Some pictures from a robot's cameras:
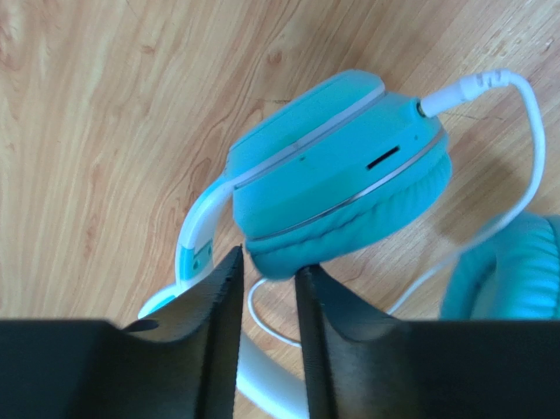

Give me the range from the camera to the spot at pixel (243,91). Somewhere near 0.226 metres.
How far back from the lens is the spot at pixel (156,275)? About 0.322 metres from the camera.
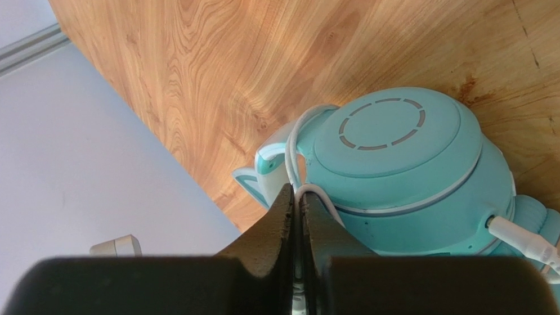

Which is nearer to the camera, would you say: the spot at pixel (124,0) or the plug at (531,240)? The plug at (531,240) sits closer.
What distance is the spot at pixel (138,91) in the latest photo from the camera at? It's roughly 0.571 metres from the lens.
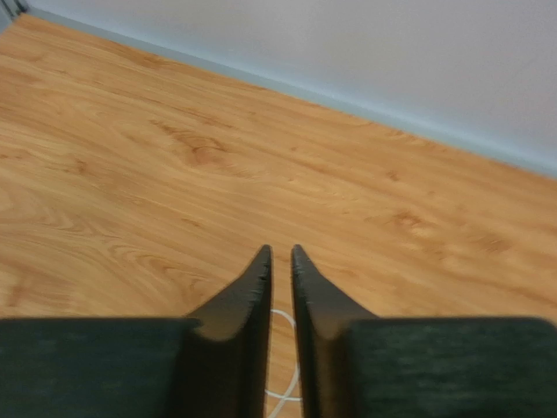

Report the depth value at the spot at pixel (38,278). The spot at pixel (38,278) sits about 0.452 metres away.
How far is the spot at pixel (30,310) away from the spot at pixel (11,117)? About 0.310 metres apart.
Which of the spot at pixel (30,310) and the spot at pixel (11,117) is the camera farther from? It's the spot at pixel (11,117).
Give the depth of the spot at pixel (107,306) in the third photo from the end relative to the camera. About 0.365 metres.
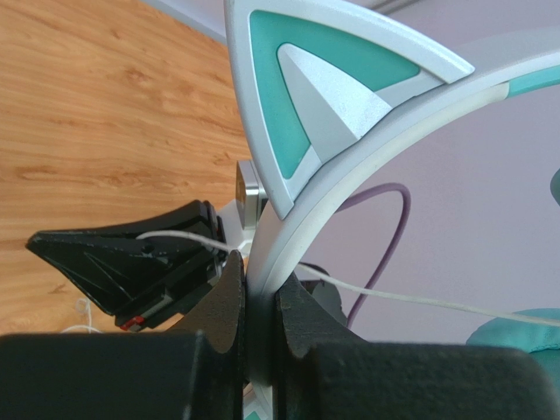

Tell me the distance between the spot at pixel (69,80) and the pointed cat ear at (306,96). Looks like 0.586 metres.
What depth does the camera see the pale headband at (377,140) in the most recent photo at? It's 0.086 metres away.
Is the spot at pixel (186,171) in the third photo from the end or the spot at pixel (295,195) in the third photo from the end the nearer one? That's the spot at pixel (295,195) in the third photo from the end.
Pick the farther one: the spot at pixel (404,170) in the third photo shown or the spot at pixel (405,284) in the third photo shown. The spot at pixel (404,170) in the third photo shown, it's more distant.
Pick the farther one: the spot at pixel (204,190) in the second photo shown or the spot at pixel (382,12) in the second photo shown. That would be the spot at pixel (204,190) in the second photo shown.
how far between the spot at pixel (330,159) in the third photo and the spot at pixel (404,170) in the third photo Estimated: 0.110 metres.
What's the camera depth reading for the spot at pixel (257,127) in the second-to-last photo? Depth: 0.571 metres.
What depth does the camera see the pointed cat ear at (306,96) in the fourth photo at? Somewhere near 0.086 metres.
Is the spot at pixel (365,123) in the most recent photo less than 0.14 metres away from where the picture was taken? Yes
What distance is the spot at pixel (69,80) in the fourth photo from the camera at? Roughly 0.548 metres from the viewpoint.
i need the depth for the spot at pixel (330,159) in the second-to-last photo Maybe 0.547 metres.
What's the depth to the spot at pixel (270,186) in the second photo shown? 0.217 metres.
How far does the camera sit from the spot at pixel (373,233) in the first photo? Roughly 0.116 metres from the viewpoint.
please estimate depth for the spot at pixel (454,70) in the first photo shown Around 0.187 metres.
